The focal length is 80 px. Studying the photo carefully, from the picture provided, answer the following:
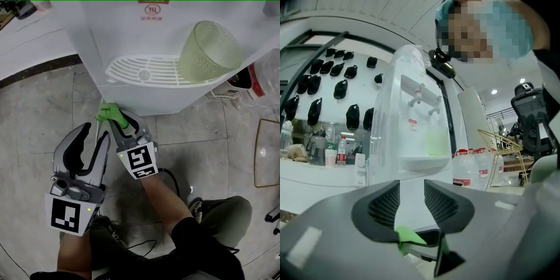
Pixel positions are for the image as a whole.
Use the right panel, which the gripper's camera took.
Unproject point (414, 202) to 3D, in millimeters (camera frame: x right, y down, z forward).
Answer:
(-12, 170, 191)

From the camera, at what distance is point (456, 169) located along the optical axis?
0.705m

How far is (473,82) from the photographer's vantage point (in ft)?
7.858

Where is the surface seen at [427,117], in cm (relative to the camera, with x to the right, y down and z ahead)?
(3.2, -9.5, 34.5)

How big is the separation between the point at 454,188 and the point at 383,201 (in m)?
0.078

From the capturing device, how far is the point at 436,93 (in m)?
0.381

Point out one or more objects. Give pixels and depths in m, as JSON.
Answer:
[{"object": "dispenser", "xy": [414, 130], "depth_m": 0.280}]

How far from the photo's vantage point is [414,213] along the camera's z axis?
0.597ft

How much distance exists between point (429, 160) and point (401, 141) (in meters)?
0.097

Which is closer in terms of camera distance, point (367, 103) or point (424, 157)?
point (424, 157)

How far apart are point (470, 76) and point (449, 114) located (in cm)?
191.1

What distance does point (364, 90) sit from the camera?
757mm

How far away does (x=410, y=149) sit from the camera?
0.829 ft

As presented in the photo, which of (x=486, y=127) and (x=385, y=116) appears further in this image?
(x=486, y=127)

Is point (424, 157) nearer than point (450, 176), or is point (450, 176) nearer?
point (424, 157)

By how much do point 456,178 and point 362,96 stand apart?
50.56 inches

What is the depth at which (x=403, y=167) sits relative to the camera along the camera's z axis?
19.0 cm

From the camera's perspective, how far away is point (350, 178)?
1.087 ft
